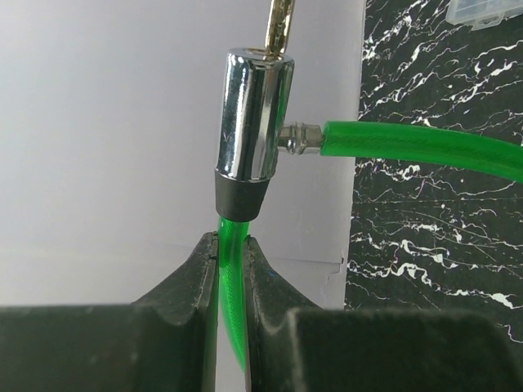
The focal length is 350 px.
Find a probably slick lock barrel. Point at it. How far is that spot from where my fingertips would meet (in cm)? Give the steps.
Where the fingertips would meet: at (229, 241), depth ≈ 14.9 cm
Probably slick lock barrel: at (257, 69), depth ≈ 10.1 cm
Ahead = object depth − fingertip depth = 10.1 − 14.9 = -4.8 cm
Right of the fingertips ≈ 0.9 cm
Down from the fingertips ≈ -5.5 cm
Total distance = √(ahead² + right² + down²) = √((-4.8)² + 0.9² + (-5.5)²) = 7.4 cm
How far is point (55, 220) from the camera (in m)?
0.67
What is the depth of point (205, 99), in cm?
73.8
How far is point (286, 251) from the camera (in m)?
0.77
